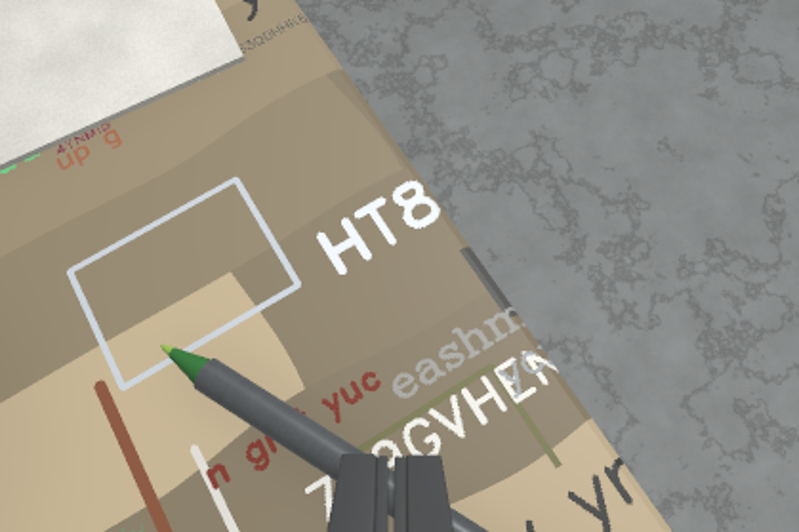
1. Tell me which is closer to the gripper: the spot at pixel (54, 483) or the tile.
The spot at pixel (54, 483)
